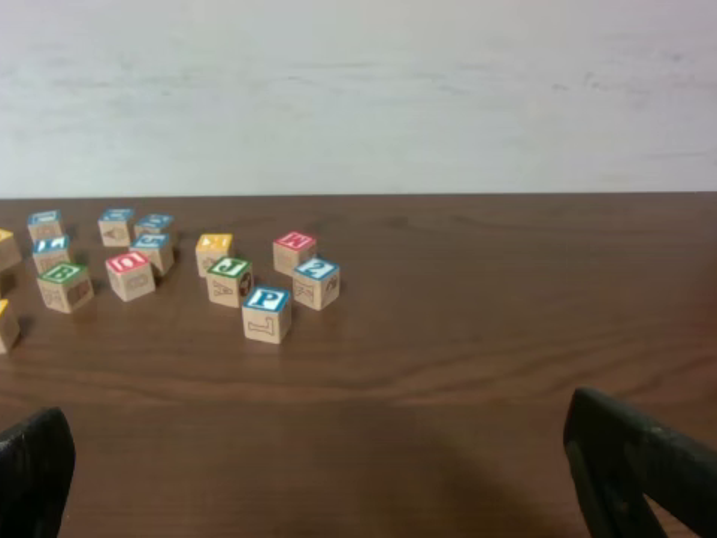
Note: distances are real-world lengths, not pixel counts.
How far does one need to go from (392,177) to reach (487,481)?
410 mm

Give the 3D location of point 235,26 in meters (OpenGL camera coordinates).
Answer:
(-0.134, 0.263, -0.510)

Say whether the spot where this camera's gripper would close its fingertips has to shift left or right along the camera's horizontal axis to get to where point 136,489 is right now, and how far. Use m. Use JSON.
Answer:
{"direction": "left", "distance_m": 0.114}

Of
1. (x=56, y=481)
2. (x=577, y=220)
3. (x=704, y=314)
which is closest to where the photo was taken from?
(x=56, y=481)

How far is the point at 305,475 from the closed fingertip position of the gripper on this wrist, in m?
0.20

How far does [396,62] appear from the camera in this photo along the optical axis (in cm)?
54.6

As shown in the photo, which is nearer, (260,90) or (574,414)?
(574,414)

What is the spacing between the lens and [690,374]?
1.204ft

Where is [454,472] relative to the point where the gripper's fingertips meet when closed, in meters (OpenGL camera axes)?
(0.065, -0.082, -0.190)

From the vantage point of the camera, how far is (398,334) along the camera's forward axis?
38.9 cm

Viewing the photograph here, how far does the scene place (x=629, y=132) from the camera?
2.010 ft

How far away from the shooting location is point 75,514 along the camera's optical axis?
243 mm

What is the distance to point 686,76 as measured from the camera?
0.58 m

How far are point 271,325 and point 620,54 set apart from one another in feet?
1.63

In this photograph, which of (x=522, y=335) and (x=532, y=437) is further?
(x=522, y=335)

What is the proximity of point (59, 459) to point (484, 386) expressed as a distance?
300mm

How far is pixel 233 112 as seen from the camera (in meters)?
0.56

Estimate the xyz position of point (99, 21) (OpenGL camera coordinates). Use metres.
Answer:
(-0.281, 0.268, -0.494)

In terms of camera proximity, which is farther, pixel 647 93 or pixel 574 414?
pixel 647 93

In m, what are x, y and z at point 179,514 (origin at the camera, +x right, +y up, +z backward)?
(-0.095, -0.131, -0.249)

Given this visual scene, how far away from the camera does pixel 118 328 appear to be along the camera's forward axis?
37.5cm

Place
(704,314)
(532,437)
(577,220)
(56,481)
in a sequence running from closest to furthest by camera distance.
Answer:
1. (56,481)
2. (532,437)
3. (704,314)
4. (577,220)

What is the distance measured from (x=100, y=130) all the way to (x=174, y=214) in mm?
136

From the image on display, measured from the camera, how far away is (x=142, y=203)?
22.92 inches

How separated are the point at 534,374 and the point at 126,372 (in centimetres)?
29.2

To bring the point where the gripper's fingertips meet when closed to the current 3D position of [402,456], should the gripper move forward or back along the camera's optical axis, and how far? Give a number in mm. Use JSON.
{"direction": "forward", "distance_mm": 197}

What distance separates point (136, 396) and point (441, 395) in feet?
0.68
